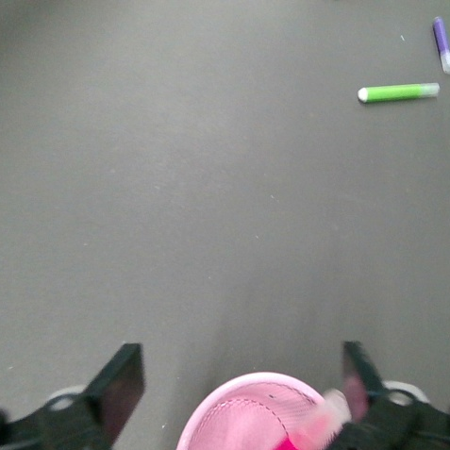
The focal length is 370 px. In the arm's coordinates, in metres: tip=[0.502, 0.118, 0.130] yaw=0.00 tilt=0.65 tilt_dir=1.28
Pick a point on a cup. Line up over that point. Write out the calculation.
Cup: pixel (255, 416)
Going straight down, the gripper lands at: (229, 386)
Offset right in the image ≈ 0.026 m
Offset up in the image ≈ -0.012 m
Image right, in the arm's axes = (cos(yaw), sin(yaw)) = (cos(0.00), sin(0.00)) = (1.000, 0.000)
Image up, in the arm's axes = (-sin(yaw), cos(yaw)) = (0.000, 1.000)
Move = offset right × image right + offset up × image up = 0.026 × (1.000, 0.000) + (-0.012) × (0.000, 1.000) = (0.026, -0.012) m
New position = tip + move = (0.502, 0.118) + (0.026, -0.012) = (0.528, 0.106) m
Length of the move = √(0.026² + (-0.012)²) = 0.029 m
Lined up before moving (within 0.02 m)? 0.029 ≥ 0.02, so no
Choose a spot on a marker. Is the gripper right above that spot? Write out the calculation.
Marker: pixel (316, 429)
Going straight down, the gripper lands at: (229, 386)
Offset right in the image ≈ 0.047 m
Offset up in the image ≈ -0.024 m
Image right, in the arm's axes = (cos(yaw), sin(yaw)) = (cos(0.00), sin(0.00)) = (1.000, 0.000)
Image up, in the arm's axes = (-sin(yaw), cos(yaw)) = (0.000, 1.000)
Move = offset right × image right + offset up × image up = 0.047 × (1.000, 0.000) + (-0.024) × (0.000, 1.000) = (0.047, -0.024) m
New position = tip + move = (0.502, 0.118) + (0.047, -0.024) = (0.549, 0.094) m
Length of the move = √(0.047² + (-0.024)²) = 0.053 m
Lined up (within 0.02 m)? 0.053 ≥ 0.02, so no
